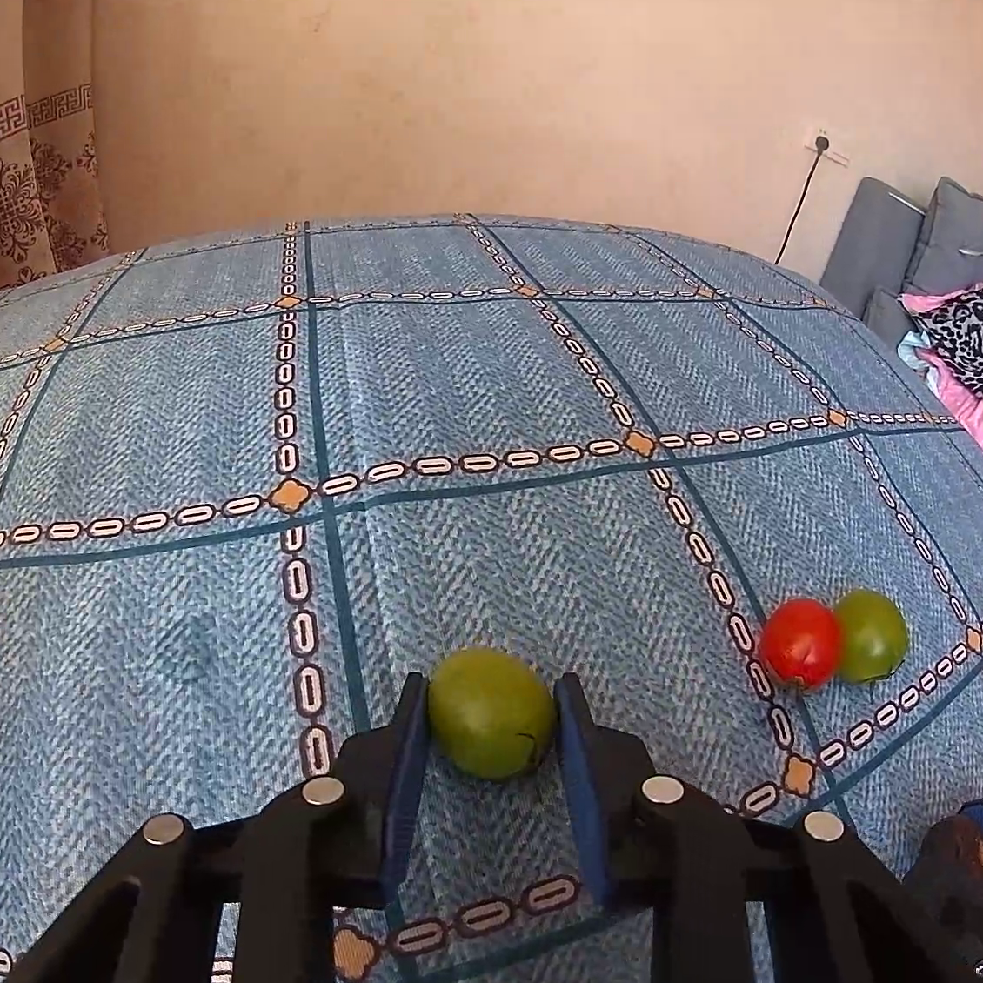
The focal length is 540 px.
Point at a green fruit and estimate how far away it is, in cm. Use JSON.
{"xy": [491, 711], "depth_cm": 10.4}
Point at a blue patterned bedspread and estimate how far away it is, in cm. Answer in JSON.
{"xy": [168, 511], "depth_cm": 14.5}
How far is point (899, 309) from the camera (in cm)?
93.7
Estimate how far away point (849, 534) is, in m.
0.18
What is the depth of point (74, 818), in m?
0.09
